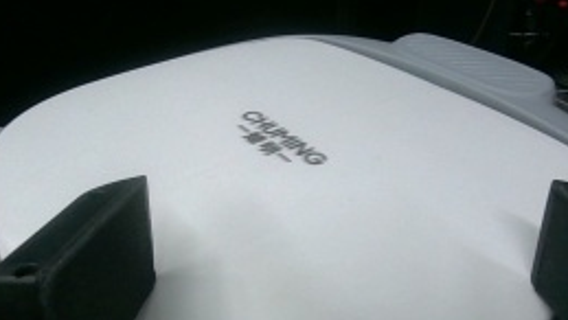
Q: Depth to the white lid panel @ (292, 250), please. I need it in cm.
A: 10.0 cm.
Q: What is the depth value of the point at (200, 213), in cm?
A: 11.4 cm.
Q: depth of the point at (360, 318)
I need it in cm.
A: 8.5 cm.
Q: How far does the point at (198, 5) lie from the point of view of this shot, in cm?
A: 115.1 cm.
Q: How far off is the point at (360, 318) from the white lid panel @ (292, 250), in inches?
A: 0.8 in.
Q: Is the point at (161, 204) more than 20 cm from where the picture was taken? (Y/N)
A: N.
